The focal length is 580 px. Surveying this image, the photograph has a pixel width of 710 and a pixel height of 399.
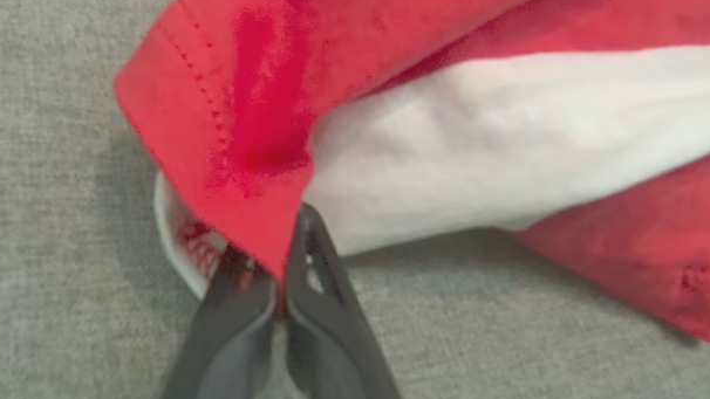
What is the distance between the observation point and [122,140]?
0.351ft

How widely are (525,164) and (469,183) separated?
12 millimetres

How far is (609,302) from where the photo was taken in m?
0.15

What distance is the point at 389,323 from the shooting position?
11.8 cm

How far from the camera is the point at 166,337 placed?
3.68 inches

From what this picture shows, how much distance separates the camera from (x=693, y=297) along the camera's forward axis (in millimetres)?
152

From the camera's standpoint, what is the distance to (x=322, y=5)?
10.2 centimetres

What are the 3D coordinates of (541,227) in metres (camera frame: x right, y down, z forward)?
(0.042, 0.006, 0.139)

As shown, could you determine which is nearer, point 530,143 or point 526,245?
point 530,143

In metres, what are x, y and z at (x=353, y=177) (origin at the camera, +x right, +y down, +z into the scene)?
(0.000, -0.004, 0.111)

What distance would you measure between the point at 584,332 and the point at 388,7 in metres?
0.09

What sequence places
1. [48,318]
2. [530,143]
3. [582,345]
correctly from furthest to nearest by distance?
1. [582,345]
2. [530,143]
3. [48,318]

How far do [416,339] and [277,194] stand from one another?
0.146ft

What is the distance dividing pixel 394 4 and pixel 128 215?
6.2 centimetres

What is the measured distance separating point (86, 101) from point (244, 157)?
3.7 cm

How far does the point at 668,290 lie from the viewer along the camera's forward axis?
0.493ft

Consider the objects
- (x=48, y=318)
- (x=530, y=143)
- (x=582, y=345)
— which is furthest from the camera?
(x=582, y=345)

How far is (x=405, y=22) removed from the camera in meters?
0.10

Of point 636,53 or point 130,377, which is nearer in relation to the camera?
point 130,377

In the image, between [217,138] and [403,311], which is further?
[403,311]

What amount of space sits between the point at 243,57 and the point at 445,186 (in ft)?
0.15

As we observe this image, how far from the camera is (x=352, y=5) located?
0.338 ft

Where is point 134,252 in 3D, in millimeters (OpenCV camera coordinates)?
(-39, 10, 98)
